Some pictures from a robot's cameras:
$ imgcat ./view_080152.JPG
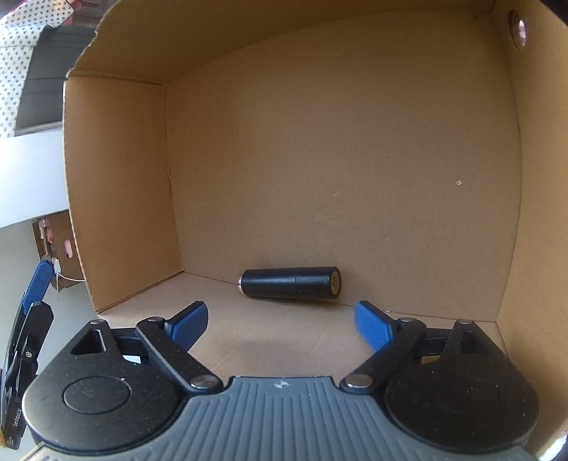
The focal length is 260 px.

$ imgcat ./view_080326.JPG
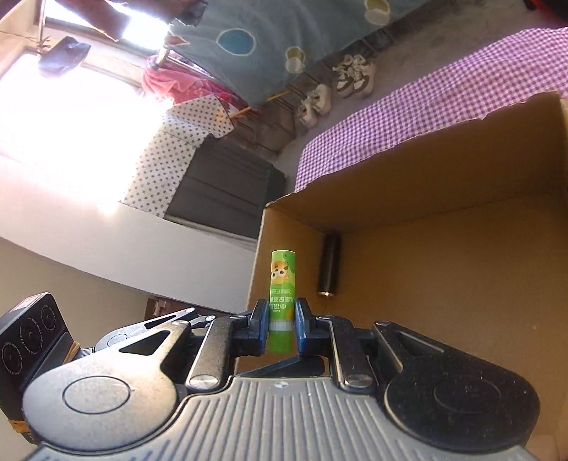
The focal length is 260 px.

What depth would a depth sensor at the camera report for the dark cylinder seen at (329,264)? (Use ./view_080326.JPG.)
The distance from the camera to the dark cylinder seen at (329,264) is 0.331 m.
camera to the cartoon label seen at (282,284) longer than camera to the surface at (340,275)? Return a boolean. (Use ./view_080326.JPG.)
False
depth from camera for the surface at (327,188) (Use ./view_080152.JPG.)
The surface at (327,188) appears at a camera distance of 0.167 m.
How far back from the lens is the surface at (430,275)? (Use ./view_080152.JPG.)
The z-distance from the camera to the surface at (430,275) is 0.148 m.
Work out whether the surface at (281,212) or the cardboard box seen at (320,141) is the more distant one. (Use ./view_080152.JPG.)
Looking at the surface at (281,212) and the cardboard box seen at (320,141), the one further back is the surface at (281,212).
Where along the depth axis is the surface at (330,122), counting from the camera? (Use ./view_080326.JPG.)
The distance between the lens and the surface at (330,122) is 1.299 m.
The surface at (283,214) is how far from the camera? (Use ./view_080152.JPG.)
The camera's distance to the surface at (283,214) comes out to 0.188 m.
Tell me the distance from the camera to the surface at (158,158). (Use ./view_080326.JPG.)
In camera coordinates, the surface at (158,158) has a depth of 1.008 m.
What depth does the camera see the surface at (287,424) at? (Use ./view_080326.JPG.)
The surface at (287,424) is at a depth of 0.043 m.
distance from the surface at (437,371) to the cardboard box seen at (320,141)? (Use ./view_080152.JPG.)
The segment joining the surface at (437,371) and the cardboard box seen at (320,141) has a length of 0.145 m.
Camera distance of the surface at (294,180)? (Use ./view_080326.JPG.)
From the lens, the surface at (294,180) is about 1.398 m away.
